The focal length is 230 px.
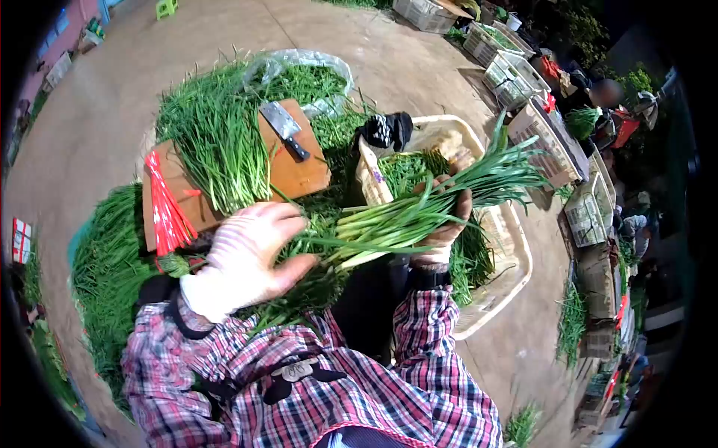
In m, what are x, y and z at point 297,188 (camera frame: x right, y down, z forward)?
(-0.152, -0.062, 0.614)

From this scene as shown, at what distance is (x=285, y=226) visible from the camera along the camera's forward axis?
0.24 m

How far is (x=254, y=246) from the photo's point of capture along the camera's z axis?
0.681 ft

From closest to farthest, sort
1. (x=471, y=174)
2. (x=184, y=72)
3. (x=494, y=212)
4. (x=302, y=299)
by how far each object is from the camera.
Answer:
1. (x=471, y=174)
2. (x=302, y=299)
3. (x=494, y=212)
4. (x=184, y=72)

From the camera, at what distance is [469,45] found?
165.3 centimetres

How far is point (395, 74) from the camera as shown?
128.7 cm

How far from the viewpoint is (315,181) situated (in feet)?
2.04

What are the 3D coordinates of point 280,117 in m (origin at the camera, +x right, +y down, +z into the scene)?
(-0.229, -0.296, 0.656)

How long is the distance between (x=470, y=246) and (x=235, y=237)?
32.48 inches

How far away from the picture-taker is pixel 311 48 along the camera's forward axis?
1.24 meters

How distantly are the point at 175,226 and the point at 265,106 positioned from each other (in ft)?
1.54

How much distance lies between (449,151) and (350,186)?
1.415ft

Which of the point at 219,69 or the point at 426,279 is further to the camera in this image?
the point at 219,69

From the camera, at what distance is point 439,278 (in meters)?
0.34

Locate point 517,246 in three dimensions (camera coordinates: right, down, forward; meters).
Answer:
(0.600, 0.129, 0.673)

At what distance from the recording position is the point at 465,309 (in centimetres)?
63.6

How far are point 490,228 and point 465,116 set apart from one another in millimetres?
866

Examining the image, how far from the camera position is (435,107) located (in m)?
1.24

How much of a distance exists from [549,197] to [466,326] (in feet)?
4.54

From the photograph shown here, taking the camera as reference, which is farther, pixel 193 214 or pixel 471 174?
pixel 193 214

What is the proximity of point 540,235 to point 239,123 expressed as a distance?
171.8 centimetres

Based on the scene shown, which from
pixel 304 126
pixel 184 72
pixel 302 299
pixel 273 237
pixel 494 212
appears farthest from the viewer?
pixel 184 72

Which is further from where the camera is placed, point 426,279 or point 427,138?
point 427,138
